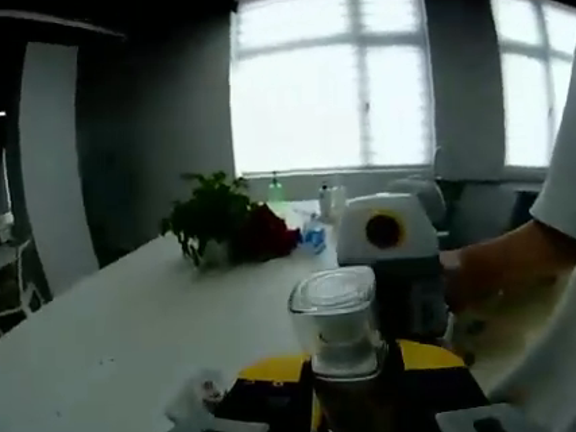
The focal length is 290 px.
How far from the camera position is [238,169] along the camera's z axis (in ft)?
8.73

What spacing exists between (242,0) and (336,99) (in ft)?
4.77

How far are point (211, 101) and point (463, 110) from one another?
225.8 centimetres

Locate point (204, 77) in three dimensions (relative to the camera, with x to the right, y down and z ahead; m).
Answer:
(-0.858, -1.313, 2.466)

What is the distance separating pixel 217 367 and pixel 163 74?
2.94 m

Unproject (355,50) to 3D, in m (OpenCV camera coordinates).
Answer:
(0.522, -1.417, 2.105)

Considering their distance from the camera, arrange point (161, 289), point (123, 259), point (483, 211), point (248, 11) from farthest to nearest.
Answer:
point (248, 11)
point (483, 211)
point (123, 259)
point (161, 289)

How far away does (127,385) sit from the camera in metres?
0.48

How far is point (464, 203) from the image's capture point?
1.90 m

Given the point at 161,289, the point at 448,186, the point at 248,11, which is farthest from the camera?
the point at 248,11

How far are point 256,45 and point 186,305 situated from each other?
2.36 metres

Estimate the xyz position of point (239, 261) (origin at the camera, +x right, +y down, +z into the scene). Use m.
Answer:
(-0.196, 0.177, 1.120)

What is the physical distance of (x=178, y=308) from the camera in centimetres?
80.3

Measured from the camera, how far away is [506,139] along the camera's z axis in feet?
6.11

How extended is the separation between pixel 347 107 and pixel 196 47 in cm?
164.7

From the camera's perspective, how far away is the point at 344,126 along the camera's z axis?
2.31m

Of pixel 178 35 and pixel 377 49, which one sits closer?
pixel 377 49

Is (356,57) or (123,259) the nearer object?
(123,259)

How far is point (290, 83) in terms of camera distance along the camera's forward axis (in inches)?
91.69

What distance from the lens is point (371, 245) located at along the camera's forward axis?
0.20 meters

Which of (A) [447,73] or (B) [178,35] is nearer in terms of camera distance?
(A) [447,73]

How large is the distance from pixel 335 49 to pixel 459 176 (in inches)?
60.24

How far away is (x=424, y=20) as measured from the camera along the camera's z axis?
182.2 centimetres
